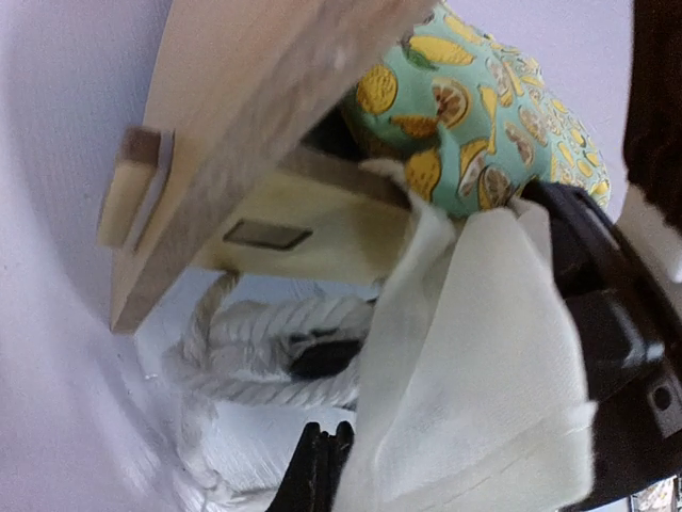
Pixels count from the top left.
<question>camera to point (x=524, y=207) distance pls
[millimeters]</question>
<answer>93 millimeters</answer>
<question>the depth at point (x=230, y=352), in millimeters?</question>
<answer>89 millimeters</answer>
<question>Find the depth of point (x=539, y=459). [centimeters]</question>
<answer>4.6 centimeters</answer>
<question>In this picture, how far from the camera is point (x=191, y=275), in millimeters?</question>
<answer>151 millimeters</answer>
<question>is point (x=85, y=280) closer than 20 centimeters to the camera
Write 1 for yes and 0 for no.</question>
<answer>1</answer>
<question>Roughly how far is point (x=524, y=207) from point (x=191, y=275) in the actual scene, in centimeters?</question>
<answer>13.2 centimeters</answer>
